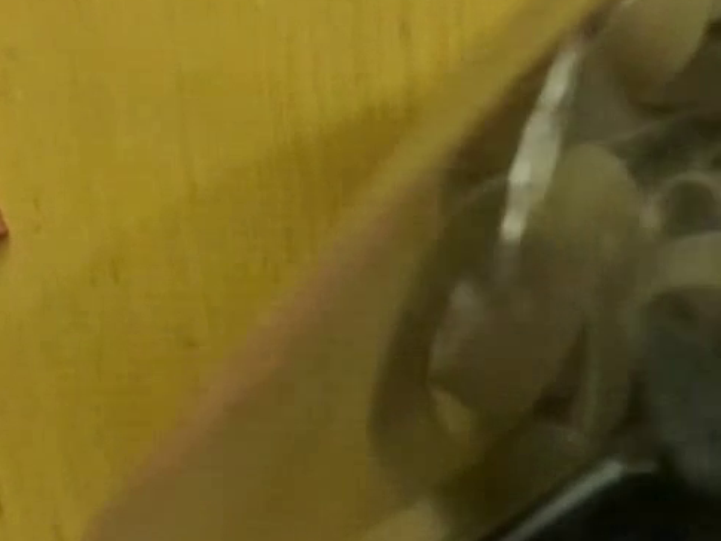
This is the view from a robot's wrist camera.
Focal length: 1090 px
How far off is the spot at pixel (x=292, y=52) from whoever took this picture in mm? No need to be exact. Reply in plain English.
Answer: Roughly 290mm from the viewpoint.
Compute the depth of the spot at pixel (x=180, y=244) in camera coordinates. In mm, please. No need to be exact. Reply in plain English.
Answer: Approximately 316mm.
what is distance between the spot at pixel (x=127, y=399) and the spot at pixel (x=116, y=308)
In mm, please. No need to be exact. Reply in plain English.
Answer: Estimated: 28mm.
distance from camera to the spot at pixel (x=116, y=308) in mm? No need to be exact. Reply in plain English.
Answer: 328mm or so.
